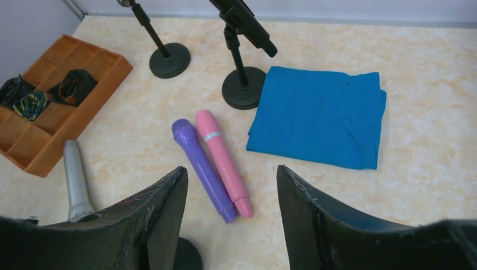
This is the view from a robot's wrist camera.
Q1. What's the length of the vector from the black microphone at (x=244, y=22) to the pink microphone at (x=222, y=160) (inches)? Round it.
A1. ~10 in

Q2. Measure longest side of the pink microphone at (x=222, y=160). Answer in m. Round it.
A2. ~0.23 m

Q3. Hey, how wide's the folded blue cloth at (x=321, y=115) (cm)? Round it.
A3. ~23 cm

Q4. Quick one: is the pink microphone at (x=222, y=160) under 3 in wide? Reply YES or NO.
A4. YES

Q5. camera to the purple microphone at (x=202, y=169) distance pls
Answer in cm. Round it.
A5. ~46 cm

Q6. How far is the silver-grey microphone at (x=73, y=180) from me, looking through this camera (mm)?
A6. ~508 mm

